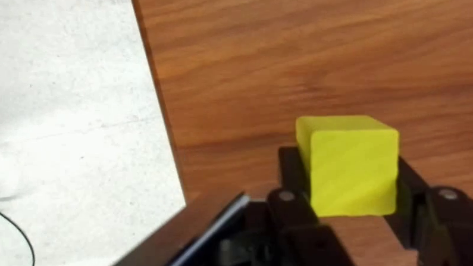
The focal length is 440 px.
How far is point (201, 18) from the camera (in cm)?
20.8
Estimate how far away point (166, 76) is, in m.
0.218
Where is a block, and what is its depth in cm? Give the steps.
Location: (347, 143)
Endpoints: (305, 166), (397, 164)
Size in pixels = √((397 - 305)² + (166 - 164)²) = 92 px
Real size ≈ 3.0 cm
Depth = focal length · real size / size in pixels = 440 · 3.0 / 92 = 14.3 cm
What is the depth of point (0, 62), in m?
0.954
